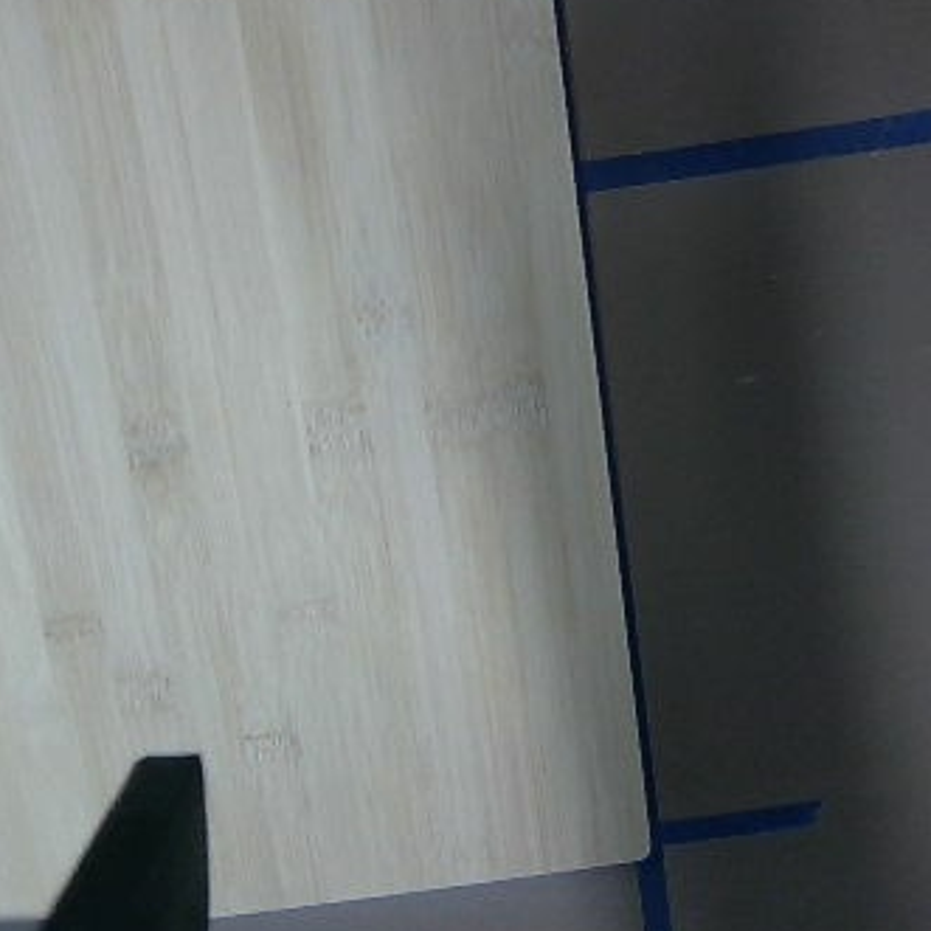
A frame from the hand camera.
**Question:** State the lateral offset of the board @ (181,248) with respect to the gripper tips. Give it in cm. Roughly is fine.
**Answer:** 11 centimeters left

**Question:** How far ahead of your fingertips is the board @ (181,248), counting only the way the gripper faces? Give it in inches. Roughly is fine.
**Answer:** 10 inches

